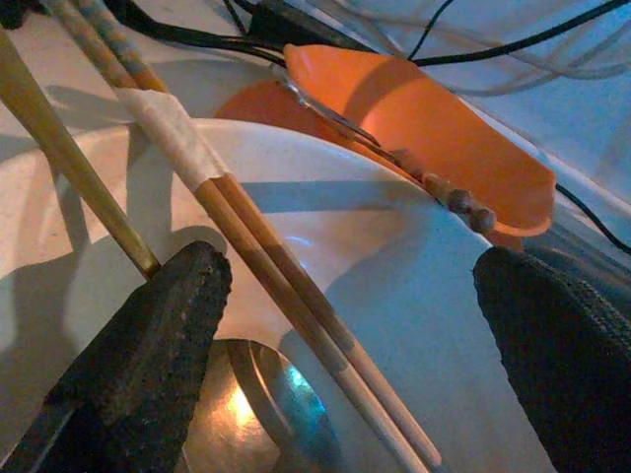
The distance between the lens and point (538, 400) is 7 cm.
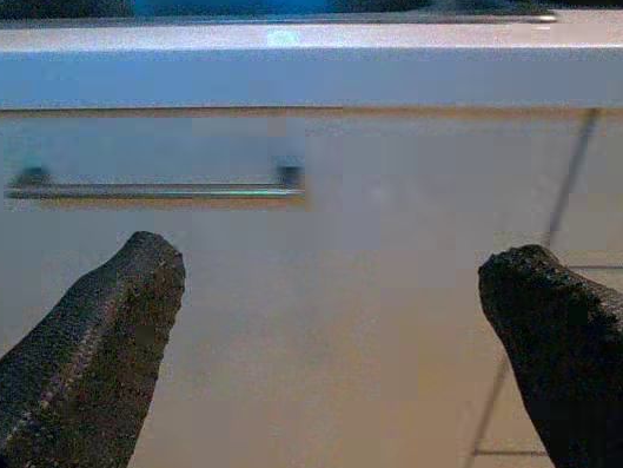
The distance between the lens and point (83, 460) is 6 cm.
